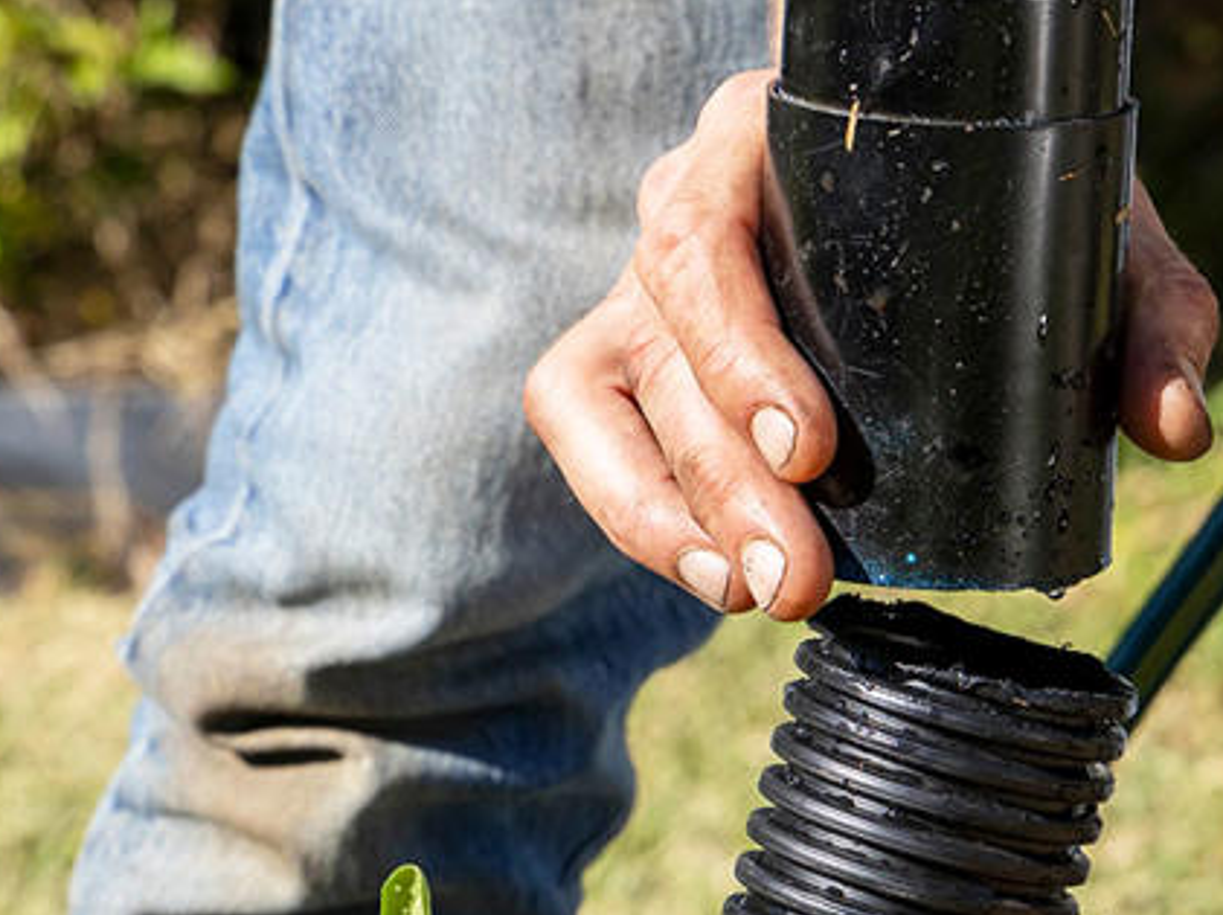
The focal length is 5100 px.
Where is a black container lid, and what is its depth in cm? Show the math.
Pixel: (957, 30)
Opposite edges: (785, 18), (1128, 36)
Apparent size = √((1128 − 785)² + (36 − 18)²) = 343 px
Actual size ≈ 7.6 cm
Depth = focal length × actual size / apparent size = 5100 × 7.6 / 343 = 113.0 cm
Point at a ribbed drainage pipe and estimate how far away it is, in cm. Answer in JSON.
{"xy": [904, 832], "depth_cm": 113.5}
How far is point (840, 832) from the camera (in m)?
1.14
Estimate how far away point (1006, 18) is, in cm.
111.1
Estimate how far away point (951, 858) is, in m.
1.14
